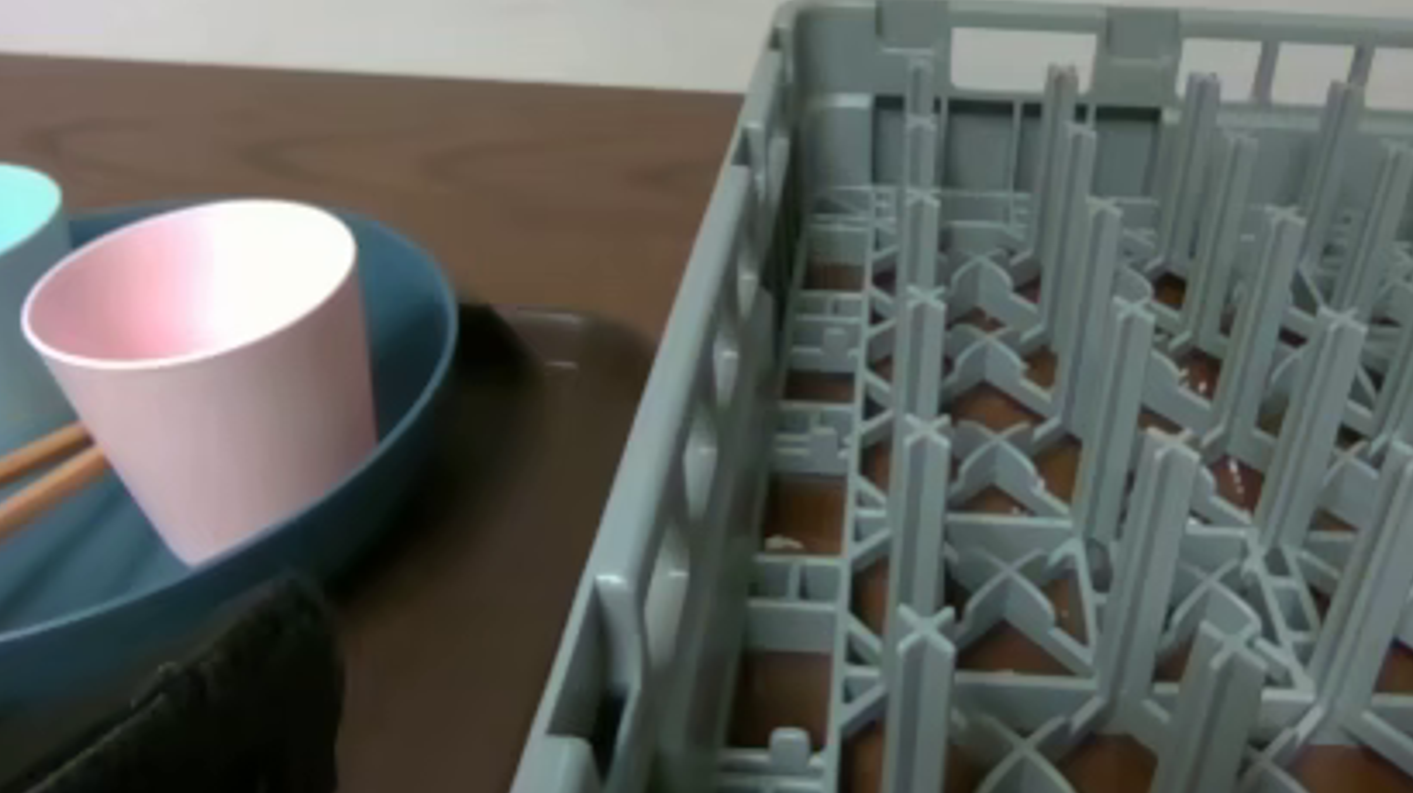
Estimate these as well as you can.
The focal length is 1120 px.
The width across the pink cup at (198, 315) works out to 0.072 meters.
